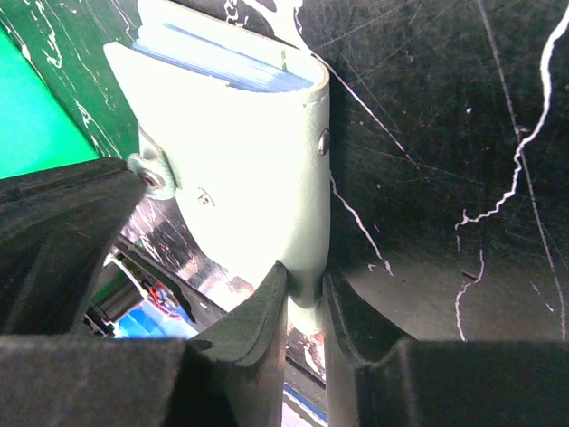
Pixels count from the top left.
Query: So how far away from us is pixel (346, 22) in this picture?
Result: 8.1 cm
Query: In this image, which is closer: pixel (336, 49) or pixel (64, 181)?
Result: pixel (336, 49)
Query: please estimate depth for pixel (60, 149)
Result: 26.8 cm
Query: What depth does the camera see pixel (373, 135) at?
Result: 9.5 cm
